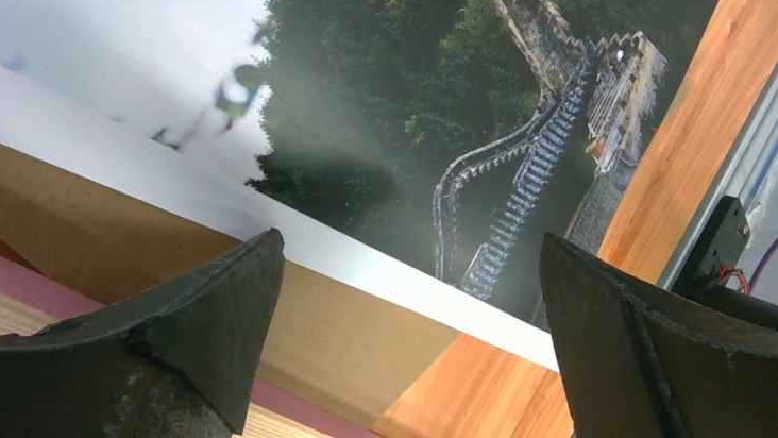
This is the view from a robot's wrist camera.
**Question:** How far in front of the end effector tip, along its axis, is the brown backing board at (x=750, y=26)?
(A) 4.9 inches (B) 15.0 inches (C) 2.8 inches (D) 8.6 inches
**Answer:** (D)

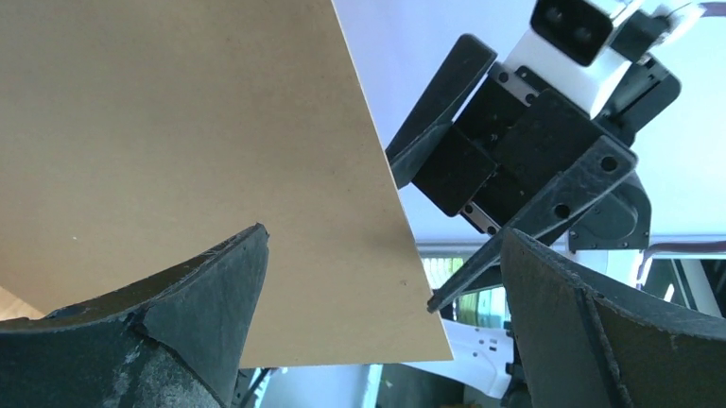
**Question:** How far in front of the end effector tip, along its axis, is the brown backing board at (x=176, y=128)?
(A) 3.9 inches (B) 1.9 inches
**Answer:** (B)

